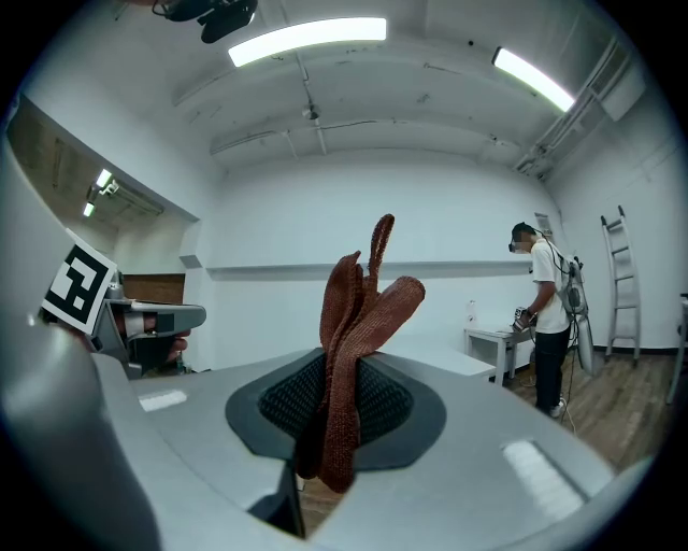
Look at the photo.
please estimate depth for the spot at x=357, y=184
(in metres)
1.72

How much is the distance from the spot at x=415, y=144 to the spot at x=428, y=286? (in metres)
1.81

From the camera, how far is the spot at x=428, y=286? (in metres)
1.58

